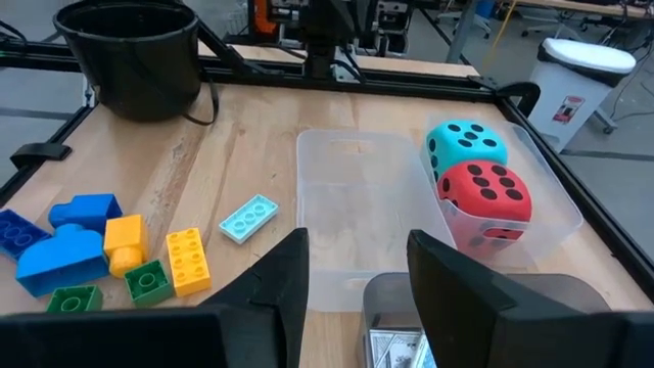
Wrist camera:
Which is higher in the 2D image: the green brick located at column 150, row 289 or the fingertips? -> The fingertips are higher in the 2D image.
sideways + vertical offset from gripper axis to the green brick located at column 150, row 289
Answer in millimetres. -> Move the gripper 170 mm left and 133 mm down.
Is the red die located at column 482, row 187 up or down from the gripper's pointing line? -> To aim directly at the red die located at column 482, row 187, the end effector must shift, in its own frame, down.
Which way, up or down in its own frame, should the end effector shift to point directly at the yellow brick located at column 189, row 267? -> Shift down.
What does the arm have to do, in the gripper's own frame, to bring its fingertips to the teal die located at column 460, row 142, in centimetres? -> Using the gripper's own axes, the move from the fingertips to the teal die located at column 460, row 142 is 14.9 cm right, 3.5 cm down and 29.8 cm forward.
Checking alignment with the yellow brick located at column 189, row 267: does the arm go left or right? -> I'm going with left.
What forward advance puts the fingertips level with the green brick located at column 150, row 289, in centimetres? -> 14.4 cm or so.
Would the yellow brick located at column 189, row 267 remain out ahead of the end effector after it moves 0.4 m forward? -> No.
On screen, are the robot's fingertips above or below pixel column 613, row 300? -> The robot's fingertips appear above pixel column 613, row 300 in the photo.
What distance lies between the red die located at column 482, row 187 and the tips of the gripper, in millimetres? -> 278 mm in a straight line.
